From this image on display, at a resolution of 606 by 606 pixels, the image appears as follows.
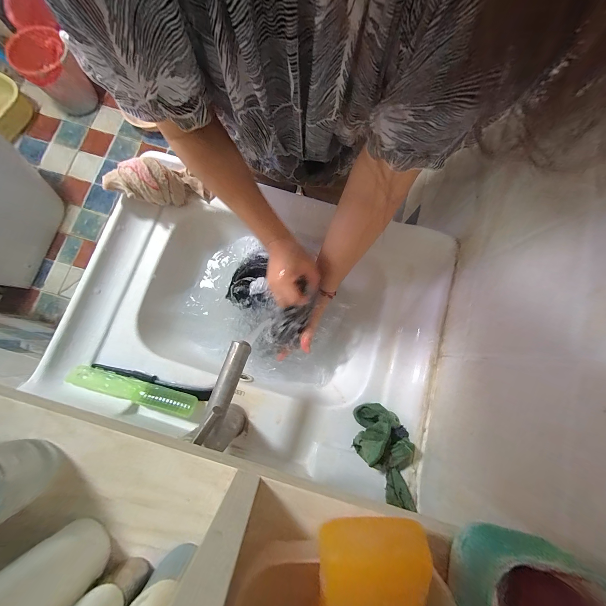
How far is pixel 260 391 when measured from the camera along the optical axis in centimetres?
43.8

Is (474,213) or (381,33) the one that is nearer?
(381,33)

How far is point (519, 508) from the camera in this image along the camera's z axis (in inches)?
8.93

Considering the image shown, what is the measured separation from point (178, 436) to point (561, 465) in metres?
0.474

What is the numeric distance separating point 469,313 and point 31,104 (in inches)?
87.59

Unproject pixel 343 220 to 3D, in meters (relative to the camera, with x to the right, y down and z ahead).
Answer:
(0.062, -0.128, 0.396)

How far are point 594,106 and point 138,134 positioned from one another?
1.725 metres

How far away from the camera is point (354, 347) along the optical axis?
1.664 feet

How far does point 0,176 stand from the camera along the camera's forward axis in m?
1.005

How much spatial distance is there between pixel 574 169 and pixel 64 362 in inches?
28.61

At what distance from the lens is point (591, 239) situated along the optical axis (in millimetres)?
233

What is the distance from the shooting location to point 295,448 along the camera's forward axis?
0.412 metres

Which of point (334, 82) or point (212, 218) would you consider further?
point (212, 218)

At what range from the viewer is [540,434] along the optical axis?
0.752 feet

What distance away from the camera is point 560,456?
211mm

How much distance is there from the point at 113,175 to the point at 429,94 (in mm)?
458

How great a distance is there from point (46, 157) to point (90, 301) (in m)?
1.559

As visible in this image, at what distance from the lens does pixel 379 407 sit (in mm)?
413

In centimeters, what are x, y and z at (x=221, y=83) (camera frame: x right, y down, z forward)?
(-9.1, -24.5, 28.4)

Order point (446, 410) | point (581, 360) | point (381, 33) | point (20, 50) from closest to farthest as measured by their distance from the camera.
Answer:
point (381, 33) < point (581, 360) < point (446, 410) < point (20, 50)

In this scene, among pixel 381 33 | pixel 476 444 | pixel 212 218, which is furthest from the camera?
pixel 212 218

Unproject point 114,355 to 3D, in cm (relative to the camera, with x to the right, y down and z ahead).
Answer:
(-32.3, 9.0, 43.7)

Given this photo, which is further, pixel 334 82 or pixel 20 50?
pixel 20 50
